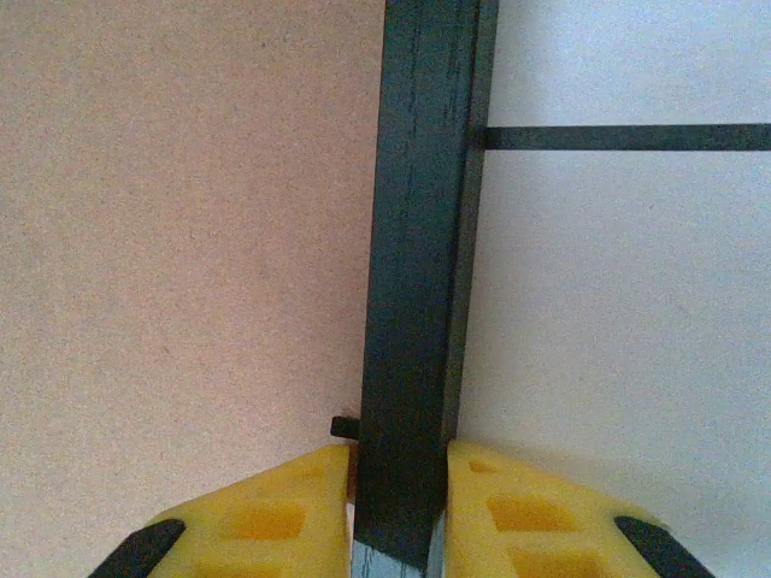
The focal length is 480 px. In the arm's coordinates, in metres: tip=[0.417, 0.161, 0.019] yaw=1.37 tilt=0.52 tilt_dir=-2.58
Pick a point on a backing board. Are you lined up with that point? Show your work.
Backing board: pixel (181, 241)
Going straight down, the gripper lands at: (395, 469)
Gap right in the picture ≈ -0.055 m
Gap up in the picture ≈ 0.046 m
Picture right, in the arm's axes = (cos(yaw), sin(yaw)) = (cos(1.37), sin(1.37)) = (0.199, 0.980)
Picture up, in the arm's axes = (-sin(yaw), cos(yaw)) = (-0.980, 0.199)
Move = gap right × picture right + gap up × picture up = -0.055 × (0.199, 0.980) + 0.046 × (-0.980, 0.199) = (-0.056, -0.045) m
Target = tip + move = (0.417, 0.161) + (-0.056, -0.045) = (0.361, 0.116) m
Distance to move = √((-0.056)² + (-0.045)²) = 0.072 m
Lined up (within 0.02 m)? 0.072 ≥ 0.02, so no
